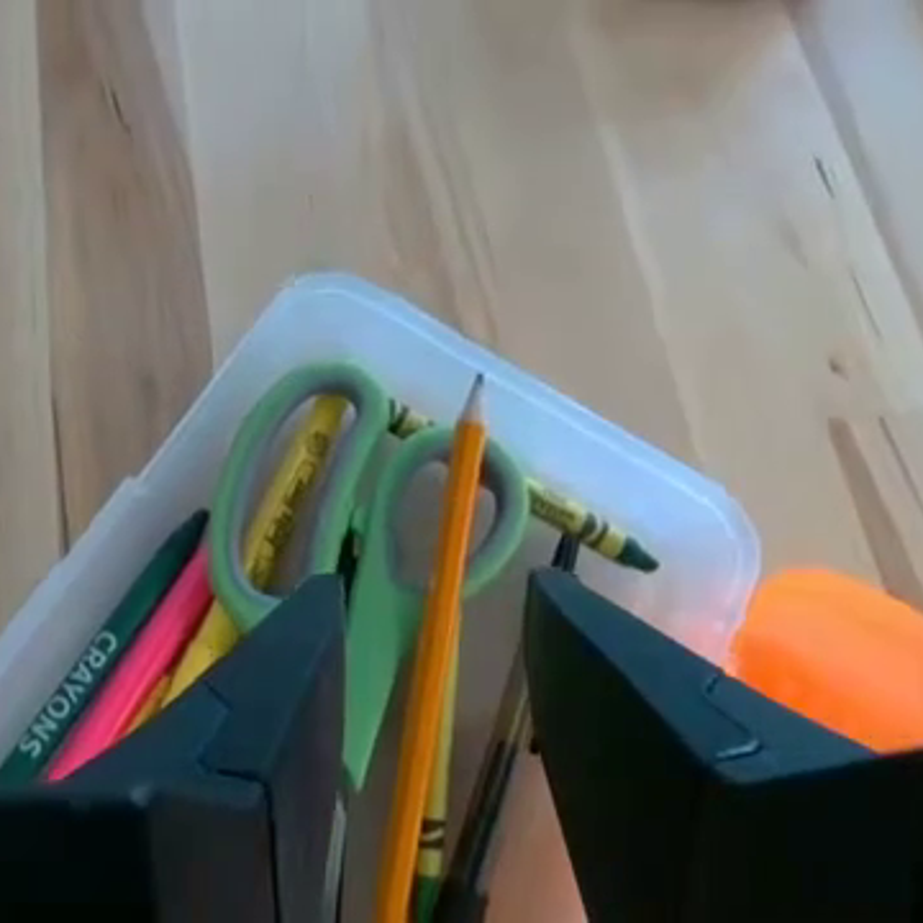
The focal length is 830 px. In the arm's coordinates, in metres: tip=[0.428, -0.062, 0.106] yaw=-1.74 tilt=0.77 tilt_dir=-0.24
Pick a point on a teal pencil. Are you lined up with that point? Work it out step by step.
Teal pencil: at (32, 755)
Where the gripper would land if it went straight down: (373, 692)
Offset right in the picture ≈ -0.075 m
Offset up in the picture ≈ -0.014 m
Picture right, in the arm's axes = (cos(yaw), sin(yaw)) = (cos(-1.74), sin(-1.74)) = (-0.168, -0.986)
Picture up, in the arm's axes = (-sin(yaw), cos(yaw)) = (0.986, -0.168)
Move = offset right × picture right + offset up × picture up = -0.075 × (-0.168, -0.986) + (-0.014) × (0.986, -0.168) = (-0.001, 0.076) m
Goal = tip + move = (0.428, -0.062) + (-0.001, 0.076) = (0.427, 0.014) m
Distance to move = √((-0.001)² + 0.076²) = 0.076 m
Lined up (within 0.02 m)? 0.076 ≥ 0.02, so no
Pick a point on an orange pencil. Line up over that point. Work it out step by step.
Orange pencil: at (442, 619)
Where the gripper would land if it went straight down: (373, 692)
Offset right in the picture ≈ 0.016 m
Offset up in the picture ≈ 0.017 m
Picture right, in the arm's axes = (cos(yaw), sin(yaw)) = (cos(-1.74), sin(-1.74)) = (-0.168, -0.986)
Picture up, in the arm's axes = (-sin(yaw), cos(yaw)) = (0.986, -0.168)
Move = offset right × picture right + offset up × picture up = 0.016 × (-0.168, -0.986) + 0.017 × (0.986, -0.168) = (0.014, -0.019) m
Goal = tip + move = (0.428, -0.062) + (0.014, -0.019) = (0.442, -0.081) m
Distance to move = √(0.014² + (-0.019)²) = 0.024 m
Lined up before moving (within 0.02 m)? 0.024 ≥ 0.02, so no
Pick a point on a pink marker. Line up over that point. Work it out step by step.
Pink marker: at (162, 639)
Where the gripper would land if it went straight down: (373, 692)
Offset right in the picture ≈ -0.048 m
Offset up in the picture ≈ 0.012 m
Picture right, in the arm's axes = (cos(yaw), sin(yaw)) = (cos(-1.74), sin(-1.74)) = (-0.168, -0.986)
Picture up, in the arm's axes = (-sin(yaw), cos(yaw)) = (0.986, -0.168)
Move = offset right × picture right + offset up × picture up = -0.048 × (-0.168, -0.986) + 0.012 × (0.986, -0.168) = (0.020, 0.045) m
Goal = tip + move = (0.428, -0.062) + (0.020, 0.045) = (0.448, -0.017) m
Distance to move = √(0.020² + 0.045²) = 0.049 m
Lined up before moving (within 0.02 m)? 0.049 ≥ 0.02, so no
